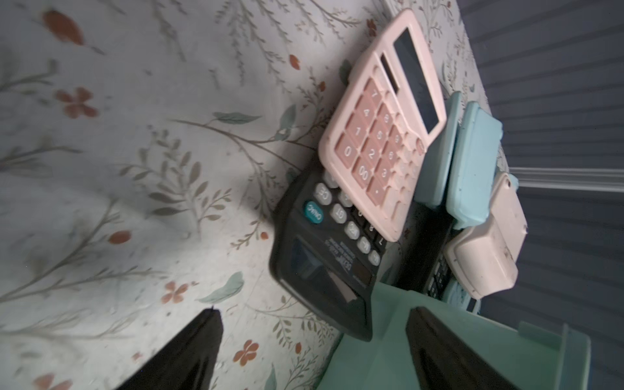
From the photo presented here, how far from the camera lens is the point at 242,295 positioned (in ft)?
0.476

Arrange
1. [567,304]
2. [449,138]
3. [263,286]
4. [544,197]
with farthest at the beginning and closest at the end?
[544,197], [567,304], [449,138], [263,286]

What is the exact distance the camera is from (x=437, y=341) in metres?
0.074

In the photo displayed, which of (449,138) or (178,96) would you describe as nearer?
(178,96)

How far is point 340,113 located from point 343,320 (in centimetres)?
12.8

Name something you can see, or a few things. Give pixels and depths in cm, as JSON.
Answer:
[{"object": "black calculator", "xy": [324, 257], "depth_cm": 15.0}]

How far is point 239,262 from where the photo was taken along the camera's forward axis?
141mm

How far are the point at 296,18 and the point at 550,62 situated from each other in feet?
1.533

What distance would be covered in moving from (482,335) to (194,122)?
21.7cm

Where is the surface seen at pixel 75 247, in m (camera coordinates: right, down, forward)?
(-0.101, 0.021, 0.094)

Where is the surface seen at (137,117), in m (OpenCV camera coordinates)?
(-0.081, -0.034, 0.102)

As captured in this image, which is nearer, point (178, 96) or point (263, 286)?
point (178, 96)

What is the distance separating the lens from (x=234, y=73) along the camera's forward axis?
0.417ft

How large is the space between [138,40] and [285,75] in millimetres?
79

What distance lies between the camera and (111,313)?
10.4 cm

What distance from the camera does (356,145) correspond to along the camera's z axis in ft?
0.496

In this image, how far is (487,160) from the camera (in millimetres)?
235

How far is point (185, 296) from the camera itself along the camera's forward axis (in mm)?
123
